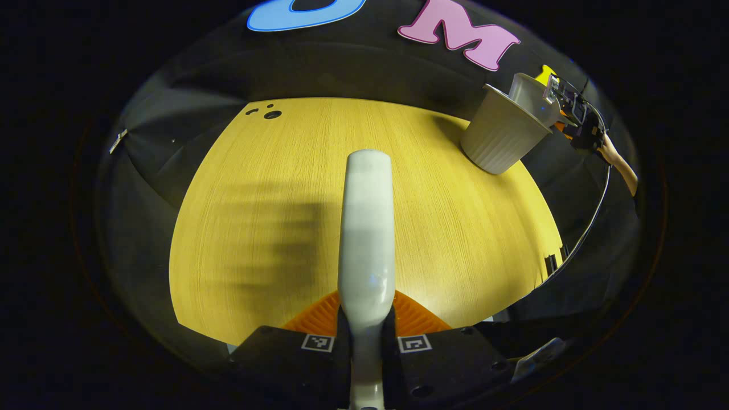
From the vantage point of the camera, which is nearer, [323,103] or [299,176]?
[299,176]

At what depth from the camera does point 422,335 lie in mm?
66

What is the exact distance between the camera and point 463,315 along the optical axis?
0.730 ft

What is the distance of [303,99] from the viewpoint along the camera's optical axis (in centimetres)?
45.7

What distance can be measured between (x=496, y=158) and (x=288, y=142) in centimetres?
50.8

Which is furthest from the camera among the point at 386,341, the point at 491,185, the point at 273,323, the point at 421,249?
the point at 491,185

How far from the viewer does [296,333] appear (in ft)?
0.21

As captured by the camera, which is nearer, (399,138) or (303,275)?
(303,275)

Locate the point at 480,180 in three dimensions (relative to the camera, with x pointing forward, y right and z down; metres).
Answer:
(0.390, 0.298, -0.081)

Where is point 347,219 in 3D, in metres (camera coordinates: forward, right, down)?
(0.118, -0.011, 0.008)

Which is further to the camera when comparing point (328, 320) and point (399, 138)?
point (399, 138)

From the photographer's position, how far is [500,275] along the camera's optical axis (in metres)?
0.27

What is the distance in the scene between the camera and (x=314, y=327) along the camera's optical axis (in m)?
0.08

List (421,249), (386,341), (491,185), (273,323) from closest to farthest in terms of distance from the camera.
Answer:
(386,341) → (273,323) → (421,249) → (491,185)

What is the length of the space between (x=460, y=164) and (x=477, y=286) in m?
0.32

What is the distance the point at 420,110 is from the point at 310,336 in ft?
2.24

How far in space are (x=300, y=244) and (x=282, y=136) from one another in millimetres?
285

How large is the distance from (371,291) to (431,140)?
46.3 centimetres

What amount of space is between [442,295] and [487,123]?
0.44 metres

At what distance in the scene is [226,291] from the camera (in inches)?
7.45

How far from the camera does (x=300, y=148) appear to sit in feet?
1.14

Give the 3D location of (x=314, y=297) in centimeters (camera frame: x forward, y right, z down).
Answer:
(21.6, -6.7, 13.9)

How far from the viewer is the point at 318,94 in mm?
463
